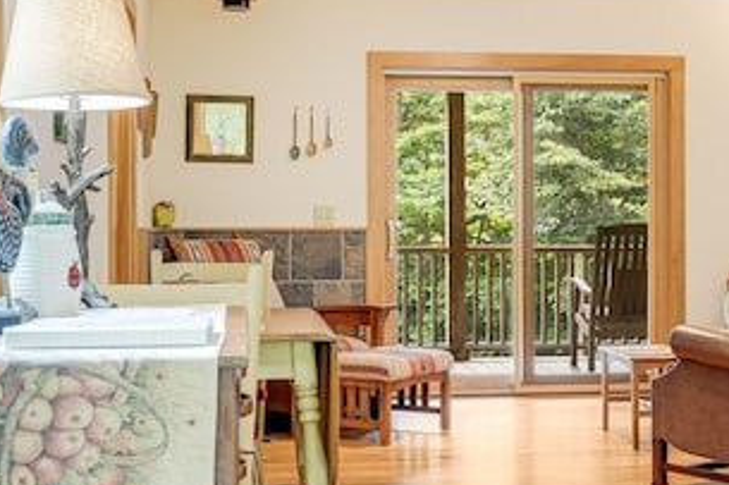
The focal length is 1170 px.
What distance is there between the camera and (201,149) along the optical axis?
6548mm

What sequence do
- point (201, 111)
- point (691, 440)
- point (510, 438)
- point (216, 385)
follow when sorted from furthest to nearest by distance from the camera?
point (201, 111) → point (510, 438) → point (691, 440) → point (216, 385)

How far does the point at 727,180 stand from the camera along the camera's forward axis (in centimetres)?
681

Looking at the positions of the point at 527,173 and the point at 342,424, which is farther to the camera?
the point at 527,173

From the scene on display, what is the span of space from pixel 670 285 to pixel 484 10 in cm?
194

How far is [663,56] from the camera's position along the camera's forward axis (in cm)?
678

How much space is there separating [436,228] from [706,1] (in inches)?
83.0

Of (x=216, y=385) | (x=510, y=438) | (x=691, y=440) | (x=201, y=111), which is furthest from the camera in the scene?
(x=201, y=111)

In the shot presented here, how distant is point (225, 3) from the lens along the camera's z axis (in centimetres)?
621

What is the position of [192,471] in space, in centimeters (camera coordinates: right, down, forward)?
(-23, 30, 156)

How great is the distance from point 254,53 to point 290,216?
938 millimetres

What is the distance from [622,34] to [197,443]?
5687 mm

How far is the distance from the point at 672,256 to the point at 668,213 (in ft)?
0.84

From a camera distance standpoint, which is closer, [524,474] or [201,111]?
[524,474]

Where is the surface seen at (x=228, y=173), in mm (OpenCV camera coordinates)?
(-760, -389, 6582)

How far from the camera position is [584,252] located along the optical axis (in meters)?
7.08

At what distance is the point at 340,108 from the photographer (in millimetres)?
6620

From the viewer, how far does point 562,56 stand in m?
6.73

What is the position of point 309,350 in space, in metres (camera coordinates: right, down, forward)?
(-0.15, 0.30, 3.24)

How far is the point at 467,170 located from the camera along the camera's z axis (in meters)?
7.02

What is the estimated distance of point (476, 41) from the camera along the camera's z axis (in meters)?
6.69

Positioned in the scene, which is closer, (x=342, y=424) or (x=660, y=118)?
(x=342, y=424)

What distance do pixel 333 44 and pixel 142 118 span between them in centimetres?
128
